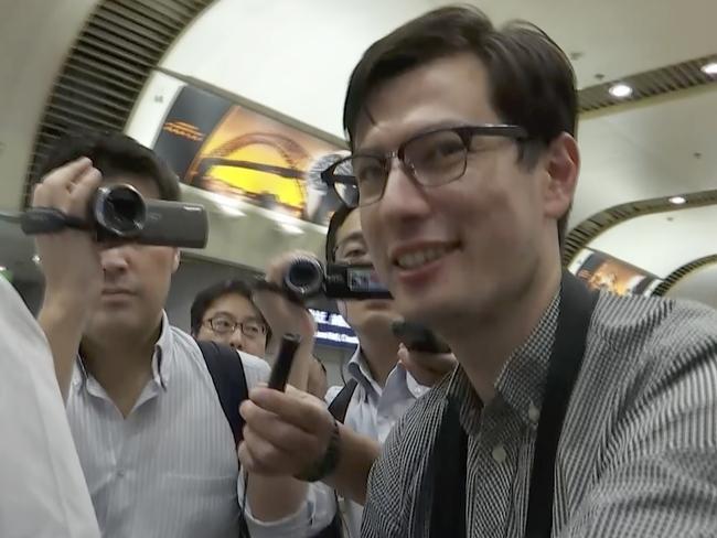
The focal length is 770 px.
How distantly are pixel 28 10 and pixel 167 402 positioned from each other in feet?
11.7

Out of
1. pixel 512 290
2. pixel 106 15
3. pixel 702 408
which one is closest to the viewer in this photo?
pixel 702 408

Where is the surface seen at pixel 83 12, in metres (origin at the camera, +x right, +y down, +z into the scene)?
(-1.59, -1.49, 4.45)

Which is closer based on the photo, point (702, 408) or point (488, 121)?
point (702, 408)

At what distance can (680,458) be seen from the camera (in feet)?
2.36

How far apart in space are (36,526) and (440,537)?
0.56 metres

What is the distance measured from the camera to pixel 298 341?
1224 mm

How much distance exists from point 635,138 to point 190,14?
4972 millimetres

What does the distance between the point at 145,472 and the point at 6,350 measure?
68 centimetres

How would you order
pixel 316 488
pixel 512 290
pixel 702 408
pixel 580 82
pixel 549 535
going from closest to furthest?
pixel 702 408
pixel 549 535
pixel 512 290
pixel 316 488
pixel 580 82

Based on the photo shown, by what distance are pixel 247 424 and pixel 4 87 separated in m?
4.01

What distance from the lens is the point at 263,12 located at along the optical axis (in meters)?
4.94

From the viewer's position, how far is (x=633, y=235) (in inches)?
436

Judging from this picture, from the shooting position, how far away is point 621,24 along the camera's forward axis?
18.8 ft

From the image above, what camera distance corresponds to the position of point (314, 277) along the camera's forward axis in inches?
56.2

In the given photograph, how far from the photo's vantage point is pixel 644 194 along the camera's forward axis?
966 centimetres

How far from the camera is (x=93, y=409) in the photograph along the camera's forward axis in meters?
1.47

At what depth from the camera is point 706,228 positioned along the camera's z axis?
11258 mm

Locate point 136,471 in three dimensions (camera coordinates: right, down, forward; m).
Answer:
(-0.41, 0.38, 1.42)

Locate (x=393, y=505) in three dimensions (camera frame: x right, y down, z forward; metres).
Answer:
(0.06, 0.38, 1.24)

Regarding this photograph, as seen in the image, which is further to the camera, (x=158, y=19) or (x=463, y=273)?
(x=158, y=19)

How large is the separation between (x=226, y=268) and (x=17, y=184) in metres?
2.26
